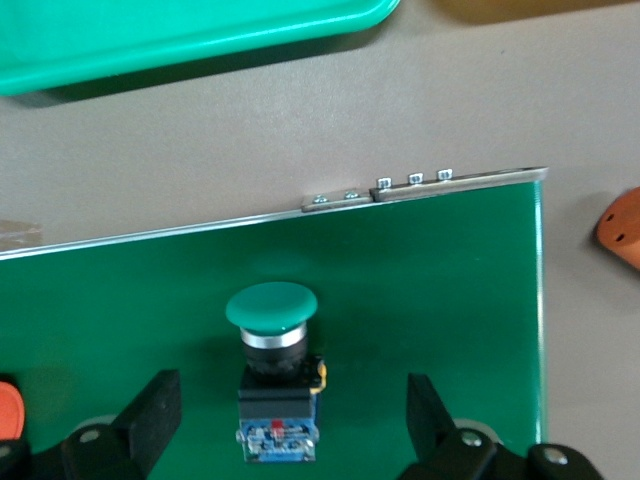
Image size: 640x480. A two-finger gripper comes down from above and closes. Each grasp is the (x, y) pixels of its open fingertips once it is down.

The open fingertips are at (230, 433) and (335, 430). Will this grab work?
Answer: Yes

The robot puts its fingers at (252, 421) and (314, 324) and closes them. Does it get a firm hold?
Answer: No

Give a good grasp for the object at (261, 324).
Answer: [[221, 380], [344, 367]]

